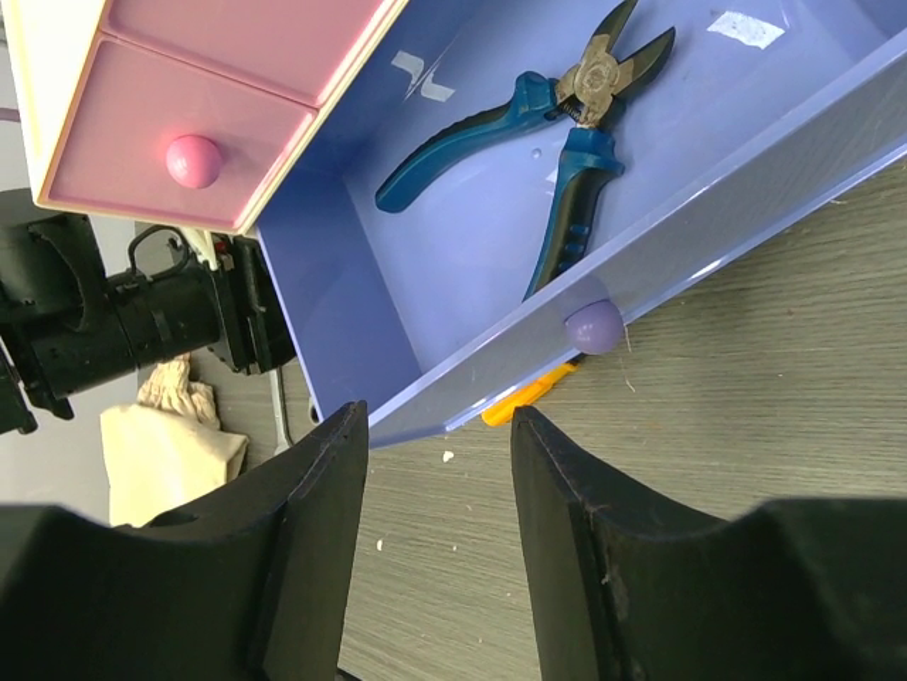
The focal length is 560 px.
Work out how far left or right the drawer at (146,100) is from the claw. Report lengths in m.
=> 0.097 left
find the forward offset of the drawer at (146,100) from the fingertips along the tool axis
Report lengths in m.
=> 0.098
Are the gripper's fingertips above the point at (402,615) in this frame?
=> yes
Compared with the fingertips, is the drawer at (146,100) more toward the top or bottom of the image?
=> top
